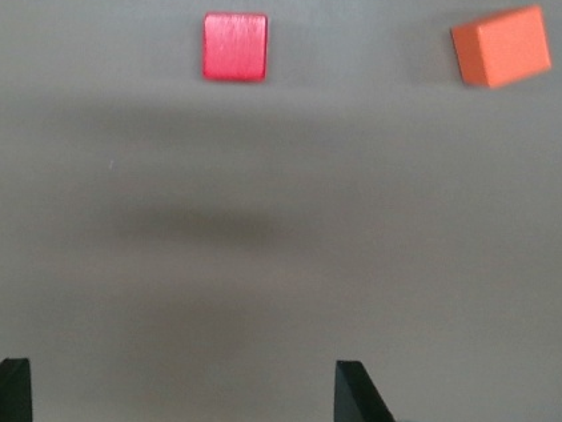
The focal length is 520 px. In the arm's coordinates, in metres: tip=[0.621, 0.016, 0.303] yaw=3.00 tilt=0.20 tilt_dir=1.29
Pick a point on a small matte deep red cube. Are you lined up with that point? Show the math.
Small matte deep red cube: at (235, 35)
Where the gripper would land: (214, 148)
Error right in the image ~ 0.019 m
Error up in the image ~ 0.099 m
Image right, in the arm's axes = (cos(yaw), sin(yaw)) = (cos(3.00), sin(3.00)) = (-0.990, 0.141)
Image up, in the arm's axes = (-sin(yaw), cos(yaw)) = (-0.141, -0.990)
Move = error right * image right + error up * image up = 0.019 * (-0.990, 0.141) + 0.099 * (-0.141, -0.990) = (-0.033, -0.095) m
Goal = tip + move = (0.621, 0.016) + (-0.033, -0.095) = (0.588, -0.079) m
Length of the move = sqrt((-0.033)**2 + (-0.095)**2) = 0.101 m
Lined up (within 0.02 m)? 0.101 >= 0.02, so no
